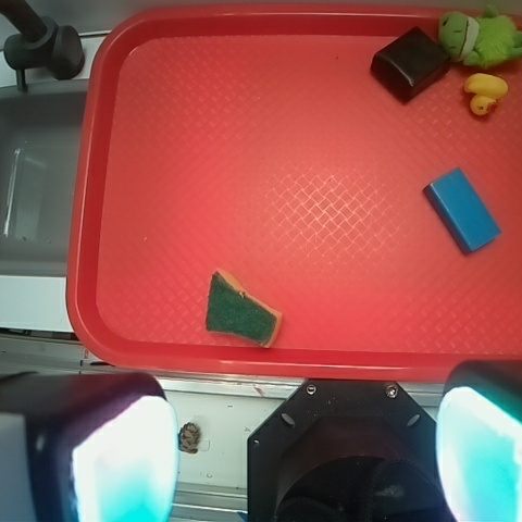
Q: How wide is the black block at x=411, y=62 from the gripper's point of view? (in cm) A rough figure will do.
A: I'd put it at 5 cm.
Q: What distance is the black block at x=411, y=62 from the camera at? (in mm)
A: Estimated at 278 mm.
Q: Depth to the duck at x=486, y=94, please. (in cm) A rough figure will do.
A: I'd say 27 cm.
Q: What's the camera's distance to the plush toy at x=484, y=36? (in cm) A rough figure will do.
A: Depth: 27 cm.
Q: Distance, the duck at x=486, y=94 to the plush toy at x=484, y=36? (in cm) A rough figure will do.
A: Looks like 5 cm.
